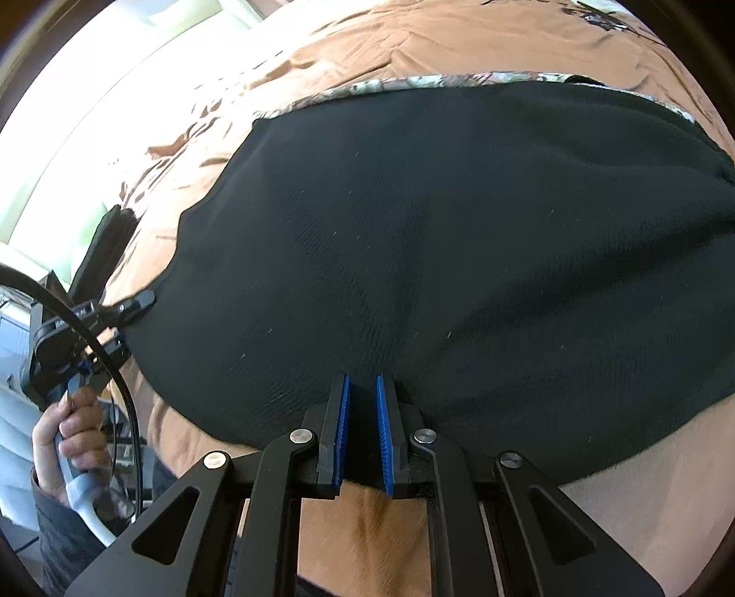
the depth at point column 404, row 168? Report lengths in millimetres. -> About 171 millimetres
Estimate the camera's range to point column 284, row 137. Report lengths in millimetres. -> About 237 millimetres
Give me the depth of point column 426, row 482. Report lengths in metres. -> About 0.069 metres
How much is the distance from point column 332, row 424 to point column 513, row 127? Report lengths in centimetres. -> About 21.7 centimetres
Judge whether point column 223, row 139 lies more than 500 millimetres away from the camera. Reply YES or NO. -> NO
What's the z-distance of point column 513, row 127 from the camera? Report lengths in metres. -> About 0.160 metres
